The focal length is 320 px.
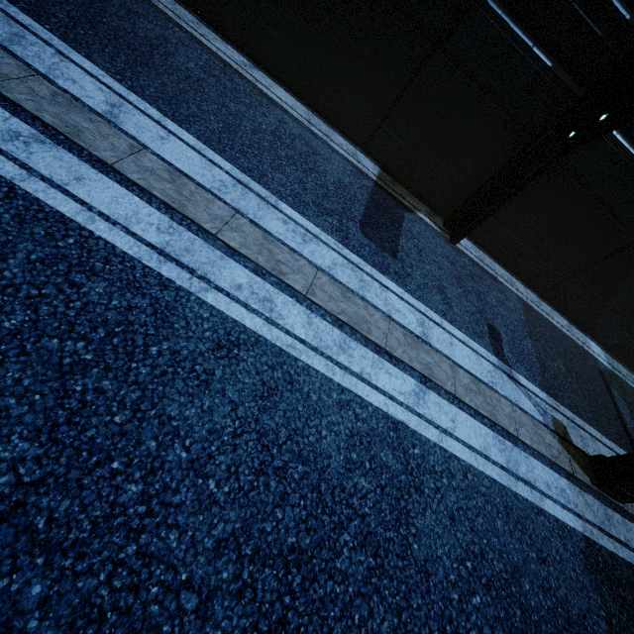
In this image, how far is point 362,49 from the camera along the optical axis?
606 centimetres

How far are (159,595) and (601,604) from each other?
505cm

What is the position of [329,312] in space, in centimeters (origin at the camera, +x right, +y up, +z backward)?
(15, 6, -395)

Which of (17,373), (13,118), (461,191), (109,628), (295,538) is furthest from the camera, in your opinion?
(461,191)

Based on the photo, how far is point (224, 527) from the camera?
2252 millimetres

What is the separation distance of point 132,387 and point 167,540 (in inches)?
42.0

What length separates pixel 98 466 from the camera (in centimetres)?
207

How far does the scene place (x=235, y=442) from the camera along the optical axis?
2.59 meters

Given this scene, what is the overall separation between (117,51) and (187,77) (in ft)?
3.13

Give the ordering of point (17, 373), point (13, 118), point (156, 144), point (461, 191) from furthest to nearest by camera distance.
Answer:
point (461, 191)
point (156, 144)
point (13, 118)
point (17, 373)

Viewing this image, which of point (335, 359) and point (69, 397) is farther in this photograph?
point (335, 359)

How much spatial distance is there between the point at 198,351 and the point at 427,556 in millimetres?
2832

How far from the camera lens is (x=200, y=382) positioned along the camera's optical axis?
269 centimetres

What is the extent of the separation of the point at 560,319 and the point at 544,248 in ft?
6.95

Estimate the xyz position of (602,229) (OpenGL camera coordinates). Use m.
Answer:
(6.33, 1.94, -7.02)

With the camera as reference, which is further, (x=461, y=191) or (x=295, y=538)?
(x=461, y=191)

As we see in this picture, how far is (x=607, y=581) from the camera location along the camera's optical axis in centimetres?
405

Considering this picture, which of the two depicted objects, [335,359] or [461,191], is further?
[461,191]

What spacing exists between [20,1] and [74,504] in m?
5.90

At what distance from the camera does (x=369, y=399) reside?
11.7 feet

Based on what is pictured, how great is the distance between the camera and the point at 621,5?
4766mm

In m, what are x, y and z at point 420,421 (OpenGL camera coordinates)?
(1.24, -1.25, -3.80)

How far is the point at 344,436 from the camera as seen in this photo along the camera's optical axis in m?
3.14
